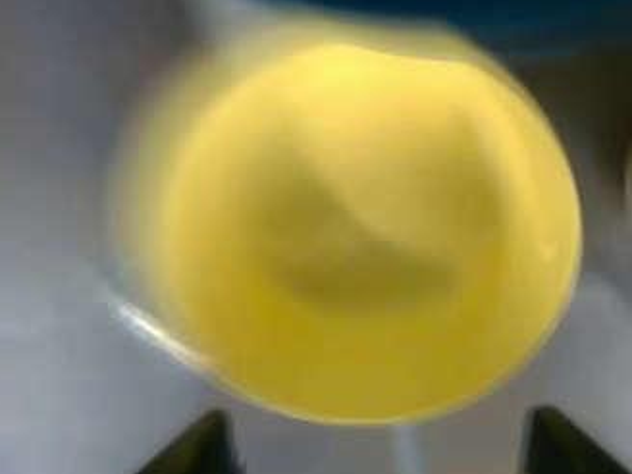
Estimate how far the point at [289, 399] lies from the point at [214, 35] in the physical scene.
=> Estimated: 0.121 meters.
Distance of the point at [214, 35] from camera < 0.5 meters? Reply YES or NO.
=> YES
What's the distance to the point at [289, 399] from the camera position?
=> Estimated at 0.198 meters.
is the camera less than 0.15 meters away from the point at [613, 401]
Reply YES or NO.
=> NO
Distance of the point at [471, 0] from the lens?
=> Estimated at 0.140 meters.
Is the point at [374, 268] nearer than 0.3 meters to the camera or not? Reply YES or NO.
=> YES
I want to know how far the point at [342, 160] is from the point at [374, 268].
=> The distance is about 0.041 meters.
